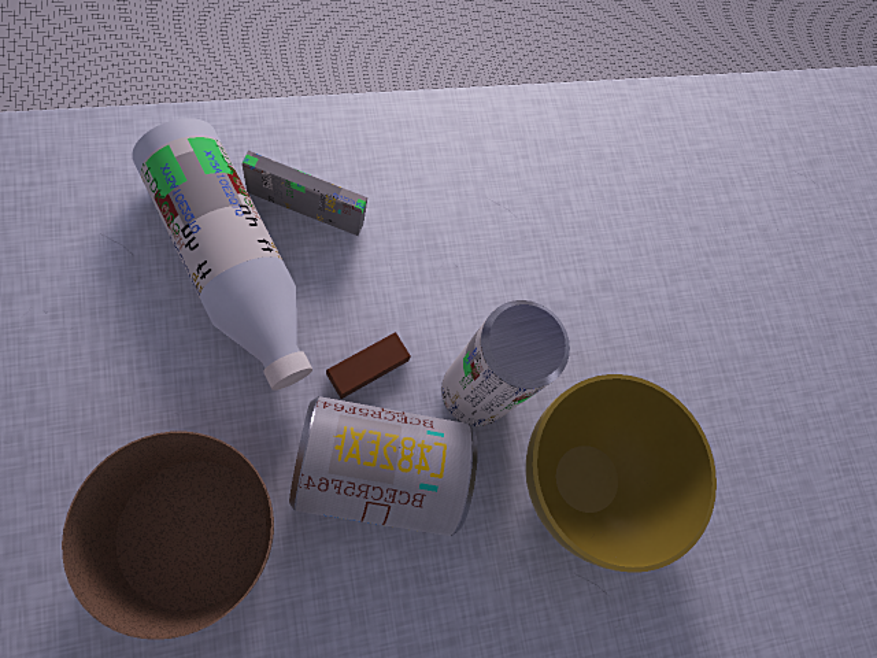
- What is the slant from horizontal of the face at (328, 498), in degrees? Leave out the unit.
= 49
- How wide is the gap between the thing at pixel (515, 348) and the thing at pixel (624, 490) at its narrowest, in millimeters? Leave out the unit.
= 15
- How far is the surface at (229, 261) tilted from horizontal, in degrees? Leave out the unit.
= 8
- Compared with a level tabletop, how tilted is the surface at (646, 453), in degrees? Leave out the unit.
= 49
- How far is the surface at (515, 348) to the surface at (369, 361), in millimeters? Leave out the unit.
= 142
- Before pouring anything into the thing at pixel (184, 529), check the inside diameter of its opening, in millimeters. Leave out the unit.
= 108
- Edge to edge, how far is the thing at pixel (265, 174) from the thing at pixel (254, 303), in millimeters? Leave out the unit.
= 4
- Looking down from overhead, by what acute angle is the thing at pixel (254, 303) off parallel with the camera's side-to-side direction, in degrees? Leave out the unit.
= 61
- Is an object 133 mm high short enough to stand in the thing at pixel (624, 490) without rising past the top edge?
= No
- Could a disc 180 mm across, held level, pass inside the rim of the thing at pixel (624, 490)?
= No
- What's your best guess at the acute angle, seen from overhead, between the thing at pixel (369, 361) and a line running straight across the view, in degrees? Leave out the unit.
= 32
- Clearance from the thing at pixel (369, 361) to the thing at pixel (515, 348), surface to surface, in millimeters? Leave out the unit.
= 28
